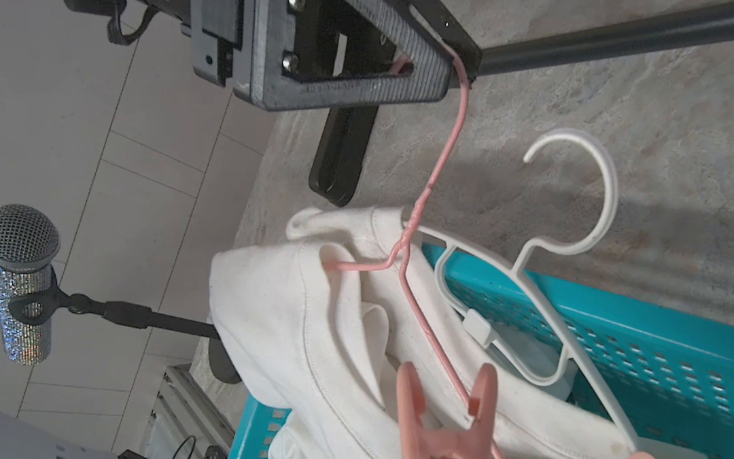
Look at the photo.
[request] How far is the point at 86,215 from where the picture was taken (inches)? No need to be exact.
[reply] Estimated at 27in.
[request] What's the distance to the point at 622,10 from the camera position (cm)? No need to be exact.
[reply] 34cm.
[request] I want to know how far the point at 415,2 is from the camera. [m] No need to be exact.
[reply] I'd say 0.20m.
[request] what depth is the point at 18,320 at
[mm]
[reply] 504mm.
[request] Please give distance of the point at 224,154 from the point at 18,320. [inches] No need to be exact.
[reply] About 14in.
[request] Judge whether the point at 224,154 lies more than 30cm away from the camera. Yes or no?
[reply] Yes.
